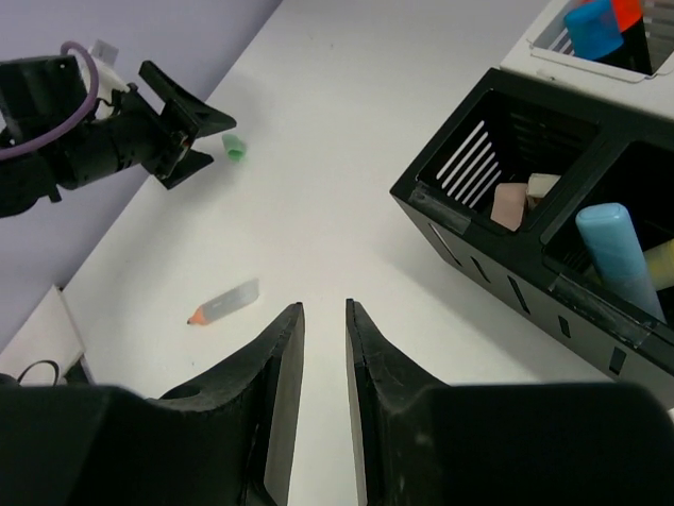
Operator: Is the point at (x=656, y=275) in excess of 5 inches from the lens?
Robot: Yep
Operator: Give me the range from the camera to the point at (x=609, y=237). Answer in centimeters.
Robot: The depth is 20.3 centimeters.
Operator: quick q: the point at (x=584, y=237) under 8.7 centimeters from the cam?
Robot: Nope
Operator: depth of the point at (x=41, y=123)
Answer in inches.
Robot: 14.5 inches, roughly.
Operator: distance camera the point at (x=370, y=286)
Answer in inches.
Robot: 15.9 inches from the camera.
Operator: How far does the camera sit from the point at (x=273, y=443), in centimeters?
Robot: Estimated at 7.3 centimeters.
